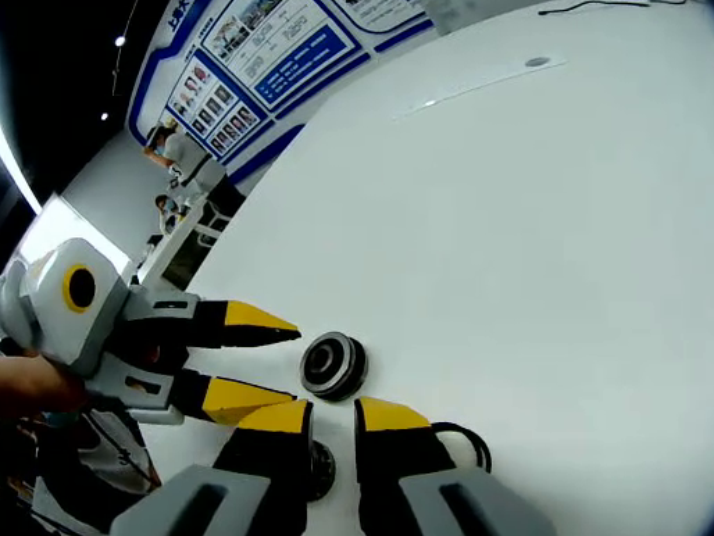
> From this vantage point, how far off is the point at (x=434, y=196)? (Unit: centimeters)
23.8 cm.
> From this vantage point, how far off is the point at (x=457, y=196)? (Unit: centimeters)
21.9 cm.
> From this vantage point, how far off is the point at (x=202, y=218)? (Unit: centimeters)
185.7 cm.
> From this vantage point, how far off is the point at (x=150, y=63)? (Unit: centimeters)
200.8 cm.
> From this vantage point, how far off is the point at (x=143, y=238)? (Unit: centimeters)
325.2 cm.
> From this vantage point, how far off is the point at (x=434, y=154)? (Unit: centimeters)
27.9 cm.
